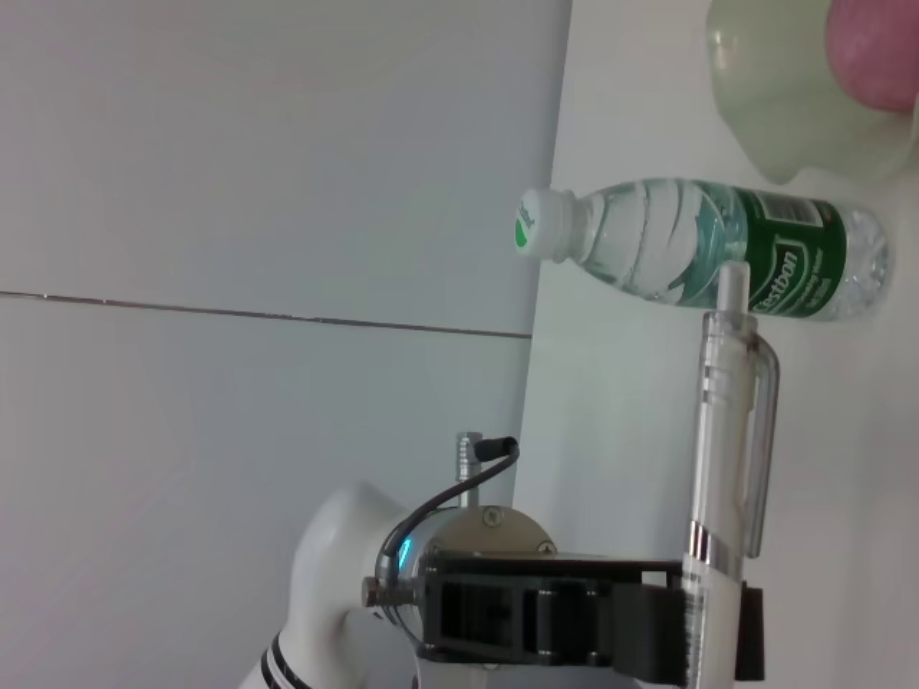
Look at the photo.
Say the depth of the bottle. Report lengths in mm. Answer in JSON. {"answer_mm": 393}
What's the end-to-end length of the bottle (mm)? Answer in JSON. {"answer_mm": 180}
What's the actual width across the bottle (mm)? Answer in JSON. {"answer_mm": 56}
